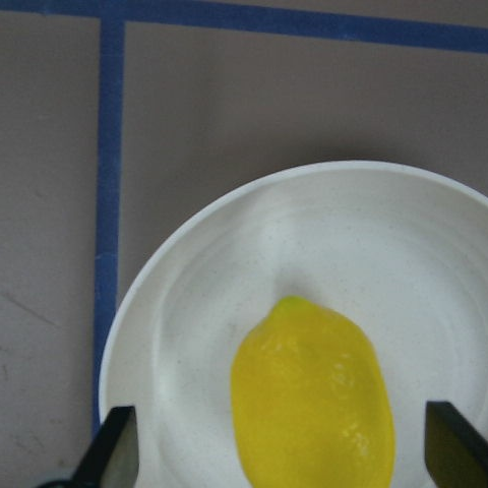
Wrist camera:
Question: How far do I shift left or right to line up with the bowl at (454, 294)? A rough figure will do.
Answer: 3 in right, approximately.

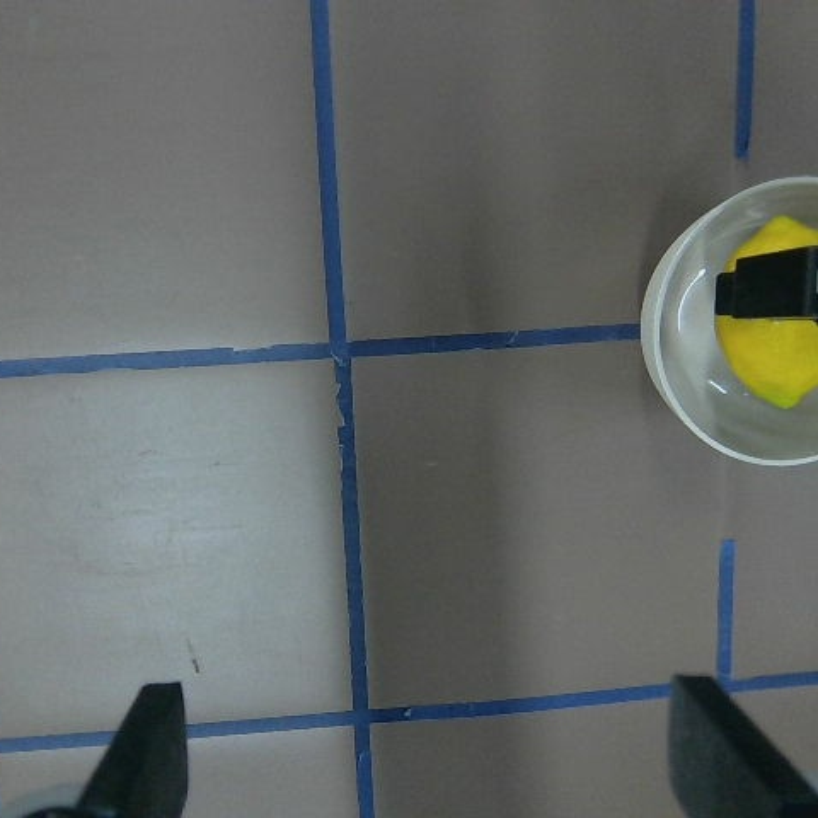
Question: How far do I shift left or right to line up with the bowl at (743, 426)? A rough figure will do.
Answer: 8 in right, approximately.

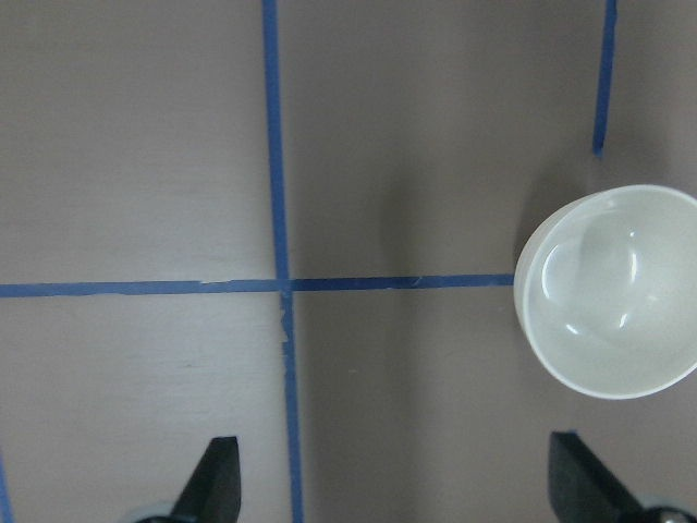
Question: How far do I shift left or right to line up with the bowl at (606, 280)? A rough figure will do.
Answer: 7 in right, approximately.

